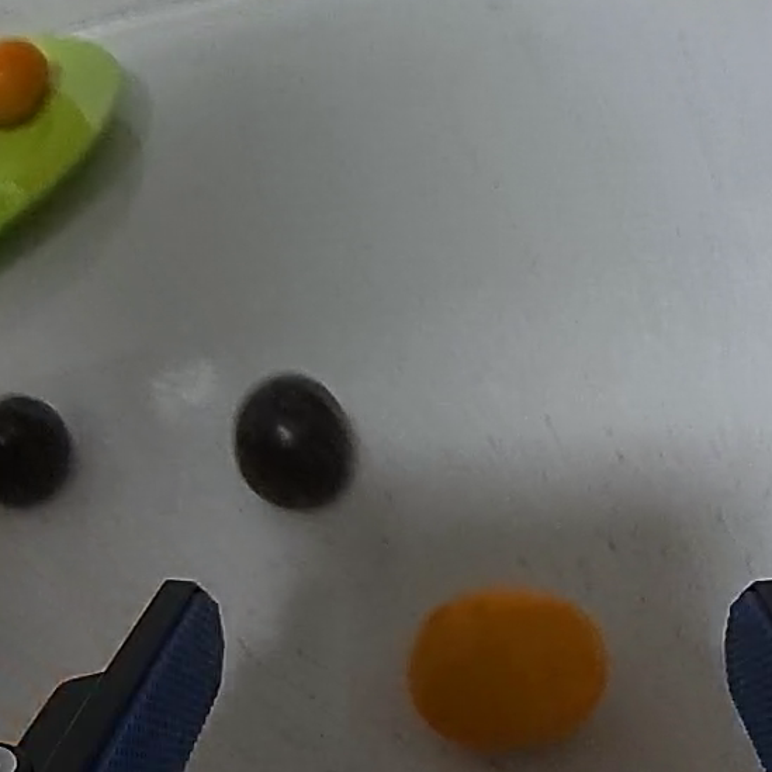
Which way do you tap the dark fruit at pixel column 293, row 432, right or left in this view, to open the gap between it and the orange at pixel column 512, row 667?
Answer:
left
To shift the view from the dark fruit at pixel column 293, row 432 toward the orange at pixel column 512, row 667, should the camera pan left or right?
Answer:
right
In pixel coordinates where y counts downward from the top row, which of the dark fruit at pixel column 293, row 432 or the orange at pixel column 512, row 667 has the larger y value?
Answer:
the orange
